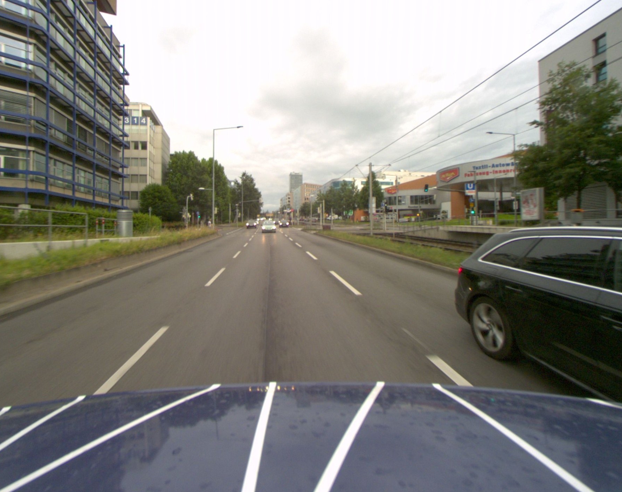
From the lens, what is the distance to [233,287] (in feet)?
26.6

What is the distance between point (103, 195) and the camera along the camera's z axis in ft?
100

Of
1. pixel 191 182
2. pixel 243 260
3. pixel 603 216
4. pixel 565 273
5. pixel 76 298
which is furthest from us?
pixel 191 182

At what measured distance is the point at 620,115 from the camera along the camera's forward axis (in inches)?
1338

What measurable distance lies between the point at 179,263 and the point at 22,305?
690 cm

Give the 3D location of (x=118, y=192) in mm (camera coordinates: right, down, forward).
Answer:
(-22630, -6153, 34079)

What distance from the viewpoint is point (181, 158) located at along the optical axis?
66896mm

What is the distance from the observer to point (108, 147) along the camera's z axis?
31.1 metres

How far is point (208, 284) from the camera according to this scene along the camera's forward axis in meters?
8.47

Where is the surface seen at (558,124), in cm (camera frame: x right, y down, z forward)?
(2394, -1211, 3407)

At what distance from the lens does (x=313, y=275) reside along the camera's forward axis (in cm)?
962

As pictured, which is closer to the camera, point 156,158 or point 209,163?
point 156,158

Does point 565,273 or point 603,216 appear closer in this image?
point 565,273

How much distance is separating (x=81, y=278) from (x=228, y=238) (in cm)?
2011

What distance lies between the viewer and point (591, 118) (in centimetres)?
2840

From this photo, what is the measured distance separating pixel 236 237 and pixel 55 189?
1526 cm

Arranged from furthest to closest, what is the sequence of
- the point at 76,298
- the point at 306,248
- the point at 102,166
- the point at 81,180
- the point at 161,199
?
1. the point at 161,199
2. the point at 102,166
3. the point at 81,180
4. the point at 306,248
5. the point at 76,298

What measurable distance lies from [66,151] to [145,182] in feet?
124

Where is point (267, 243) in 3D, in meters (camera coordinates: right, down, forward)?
(-3.33, -0.22, 22.47)

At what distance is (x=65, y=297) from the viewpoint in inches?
270

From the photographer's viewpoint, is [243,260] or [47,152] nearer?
[243,260]

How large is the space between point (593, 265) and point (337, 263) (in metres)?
8.62

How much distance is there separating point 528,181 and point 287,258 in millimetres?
29305
